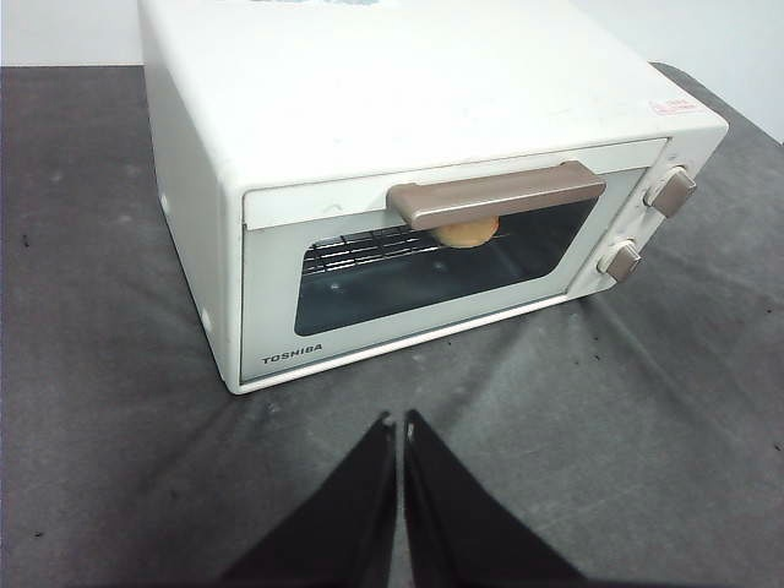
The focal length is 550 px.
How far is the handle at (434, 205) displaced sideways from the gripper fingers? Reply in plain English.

From here, 1.7 centimeters right.

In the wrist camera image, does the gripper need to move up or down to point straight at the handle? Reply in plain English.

Nudge it up.

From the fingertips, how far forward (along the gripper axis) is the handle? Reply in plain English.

The handle is 16.6 centimeters ahead.

